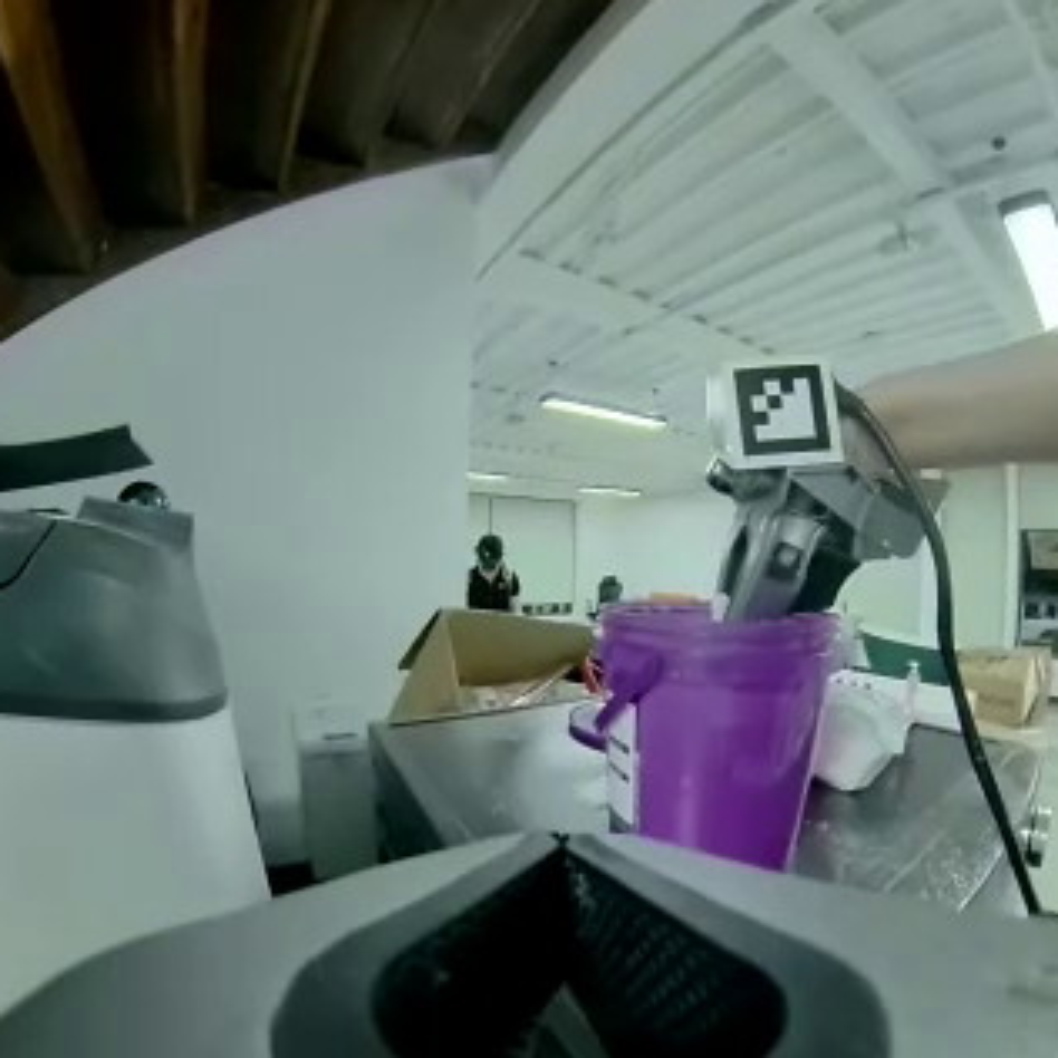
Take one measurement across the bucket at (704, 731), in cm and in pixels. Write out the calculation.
Physical size: about 12.6 cm
Opposite edges: (610, 695), (812, 746)
Size in the image = sqrt((812 - 610)^2 + (746 - 695)^2) = 208 px
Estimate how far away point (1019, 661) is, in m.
3.534
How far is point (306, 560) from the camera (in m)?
1.301
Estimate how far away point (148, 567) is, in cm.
23.1
